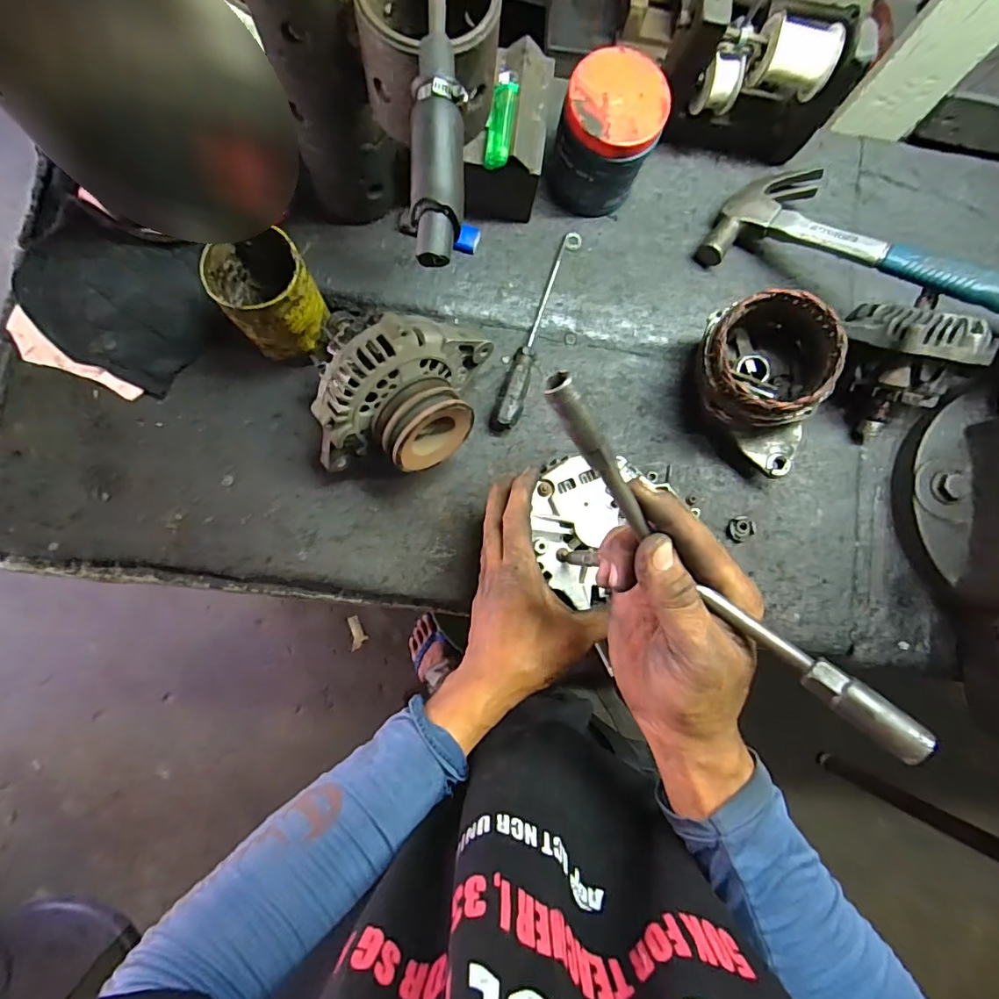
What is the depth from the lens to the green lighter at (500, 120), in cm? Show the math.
Opposite edges: (508, 70), (493, 170)
Actual size parallel to the image plane ≈ 8.8 cm
Size in the image = √((508 - 493)² + (170 - 70)²) = 101 px
Focal length ≈ 520 px
Depth = focal length × actual size / size in the image = 520 × 8.8 / 101 = 45.3 cm
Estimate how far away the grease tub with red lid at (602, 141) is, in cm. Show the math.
Opposite edges: (631, 47), (586, 217)
Actual size parallel to the image plane ≈ 17.0 cm
Size in the image = √((631 - 586)² + (217 - 47)²) = 176 px
Depth = focal length × actual size / size in the image = 520 × 17.0 / 176 = 50.2 cm
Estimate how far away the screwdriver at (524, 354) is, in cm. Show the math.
Opposite edges: (568, 236), (496, 433)
Actual size parallel to the image plane ≈ 21.3 cm
Size in the image = √((568 - 496)² + (433 - 236)²) = 210 px
Depth = focal length × actual size / size in the image = 520 × 21.3 / 210 = 52.7 cm
